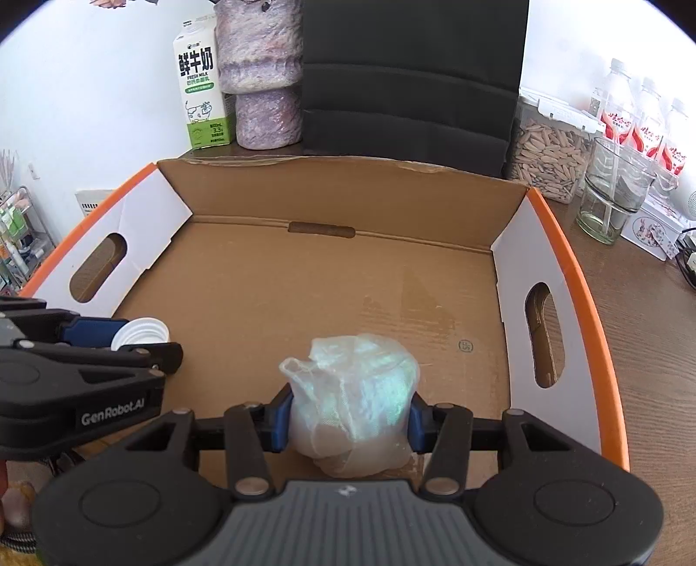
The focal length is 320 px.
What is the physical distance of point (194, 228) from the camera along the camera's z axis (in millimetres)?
280

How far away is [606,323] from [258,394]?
0.275 meters

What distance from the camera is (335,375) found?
11.4cm

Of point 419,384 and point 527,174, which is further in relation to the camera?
point 527,174

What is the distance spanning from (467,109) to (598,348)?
30.6 centimetres

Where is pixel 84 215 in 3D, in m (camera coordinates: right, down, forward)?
(-0.982, -0.368, 0.860)

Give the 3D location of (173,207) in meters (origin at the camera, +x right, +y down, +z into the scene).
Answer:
(-0.166, -0.102, 0.262)

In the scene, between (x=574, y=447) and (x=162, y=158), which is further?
(x=162, y=158)

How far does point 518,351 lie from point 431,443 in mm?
116

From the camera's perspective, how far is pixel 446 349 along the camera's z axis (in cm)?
19.6

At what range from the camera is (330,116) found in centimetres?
34.9

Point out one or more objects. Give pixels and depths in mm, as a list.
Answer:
- crumpled plastic bag (352, 391): 111 mm

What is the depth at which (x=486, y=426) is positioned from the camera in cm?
8.8

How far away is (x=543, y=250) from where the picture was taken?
6.79 inches

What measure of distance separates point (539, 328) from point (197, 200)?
0.296 metres

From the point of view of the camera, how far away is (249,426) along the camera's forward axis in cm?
7.9

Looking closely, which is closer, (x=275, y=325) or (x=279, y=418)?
(x=279, y=418)

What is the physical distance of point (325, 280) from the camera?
235mm
